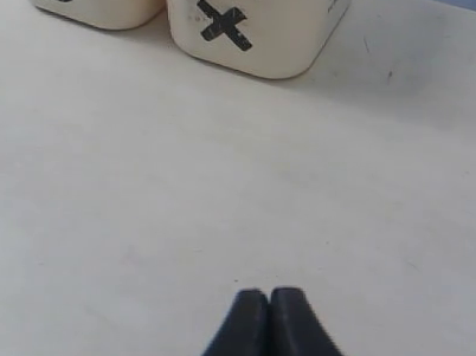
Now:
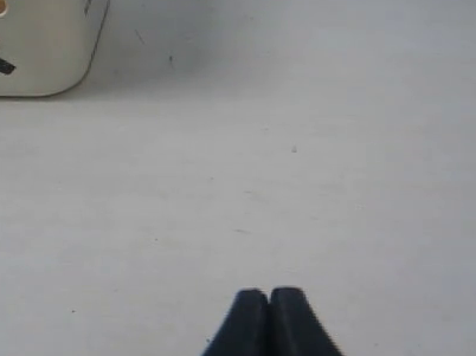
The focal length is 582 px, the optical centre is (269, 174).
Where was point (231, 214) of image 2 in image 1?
[405, 244]
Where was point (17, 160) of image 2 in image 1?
[227, 128]
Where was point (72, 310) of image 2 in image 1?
[235, 279]
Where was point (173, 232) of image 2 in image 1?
[344, 241]
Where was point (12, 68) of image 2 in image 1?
[249, 46]
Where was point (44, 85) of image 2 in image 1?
[270, 68]
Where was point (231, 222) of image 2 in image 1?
[403, 252]
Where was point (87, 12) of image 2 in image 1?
[328, 11]
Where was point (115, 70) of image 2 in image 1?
[335, 71]
